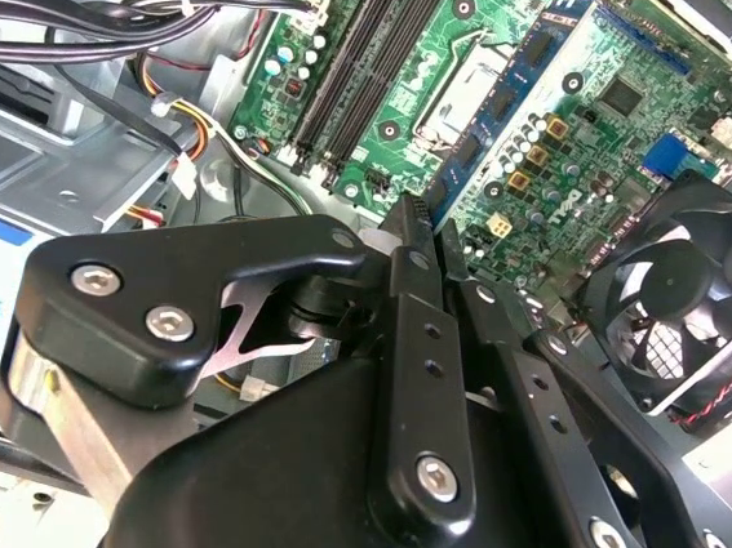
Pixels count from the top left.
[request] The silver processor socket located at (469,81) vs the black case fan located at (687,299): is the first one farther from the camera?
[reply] yes
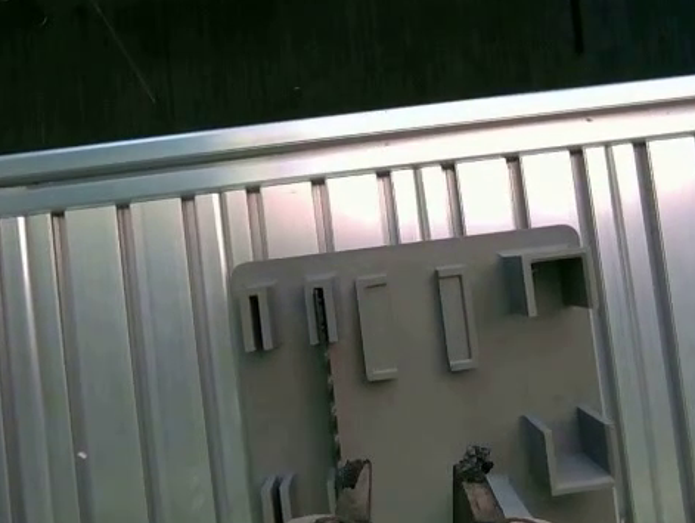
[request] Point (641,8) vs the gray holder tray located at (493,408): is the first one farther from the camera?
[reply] yes
